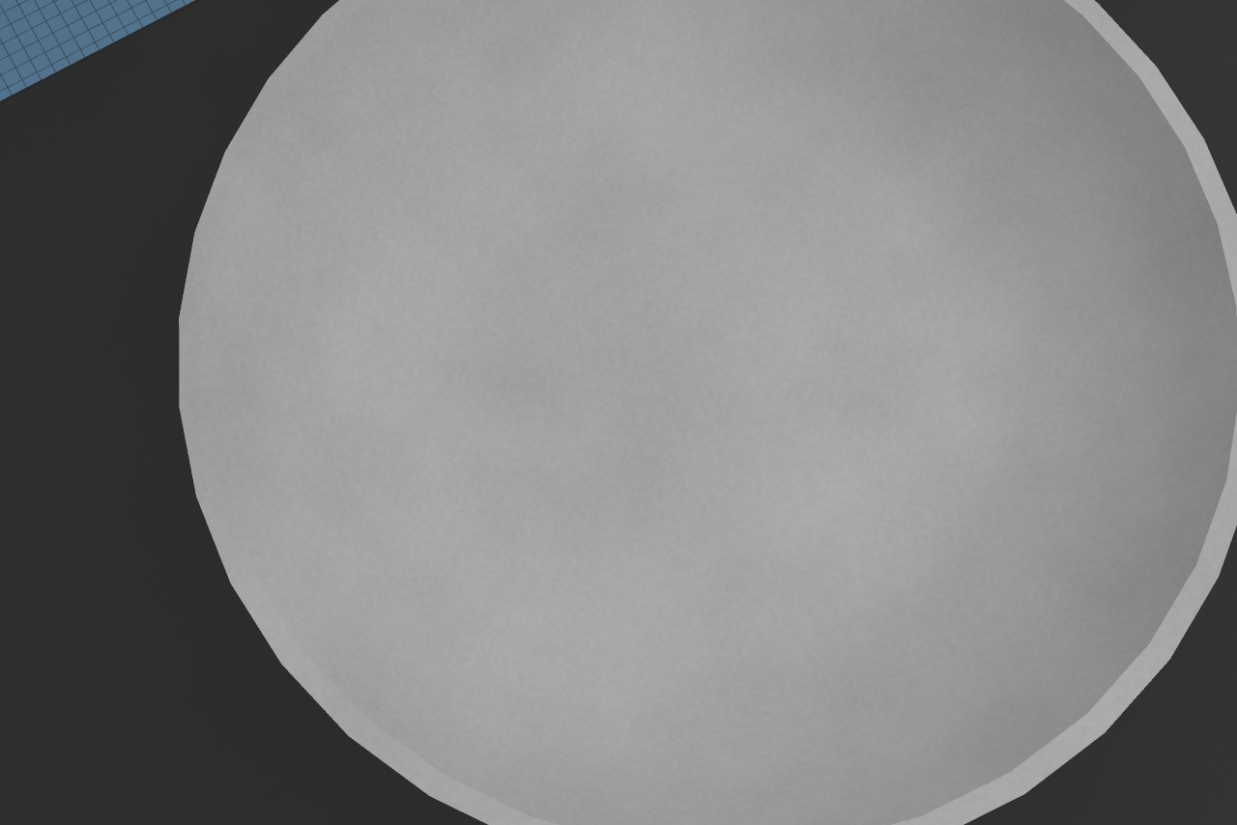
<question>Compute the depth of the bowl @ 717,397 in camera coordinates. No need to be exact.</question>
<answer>216 mm</answer>
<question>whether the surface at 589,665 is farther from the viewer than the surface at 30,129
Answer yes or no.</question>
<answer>No</answer>
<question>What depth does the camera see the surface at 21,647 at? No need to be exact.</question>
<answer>212 mm</answer>
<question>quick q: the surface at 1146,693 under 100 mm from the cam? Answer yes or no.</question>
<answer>No</answer>
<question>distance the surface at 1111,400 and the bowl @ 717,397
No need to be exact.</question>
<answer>55 mm</answer>
